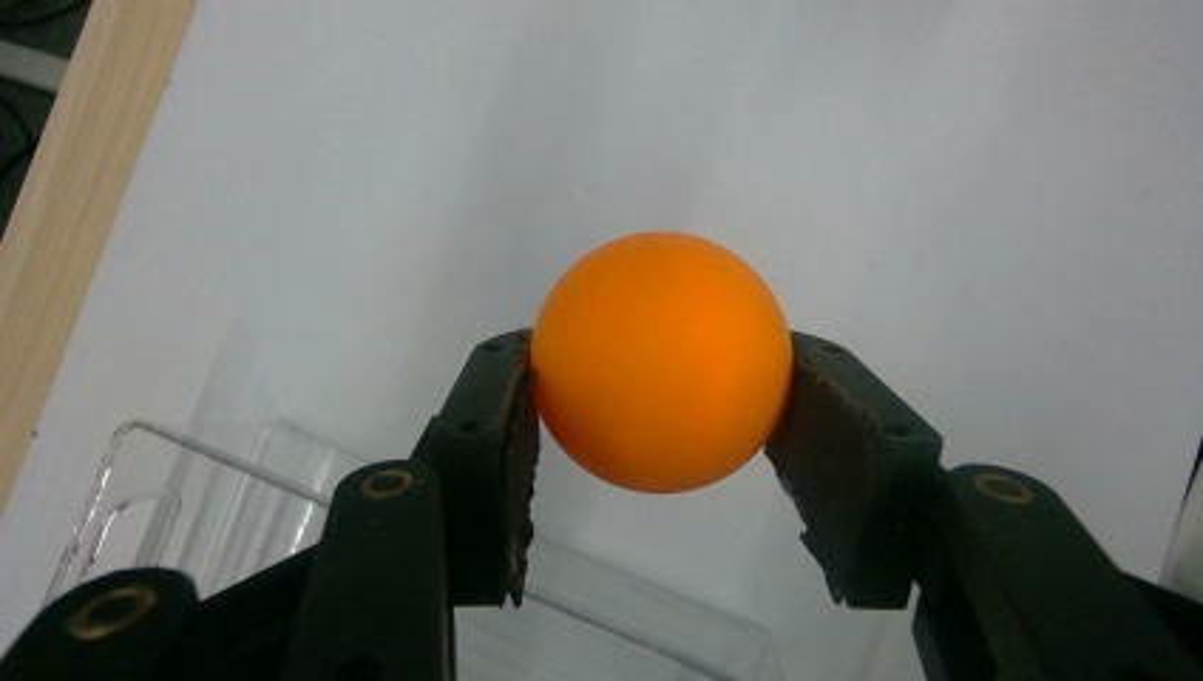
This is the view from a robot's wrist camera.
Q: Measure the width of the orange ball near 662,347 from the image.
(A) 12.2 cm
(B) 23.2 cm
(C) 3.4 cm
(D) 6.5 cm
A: (C)
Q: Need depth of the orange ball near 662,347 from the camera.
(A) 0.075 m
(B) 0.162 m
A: (A)
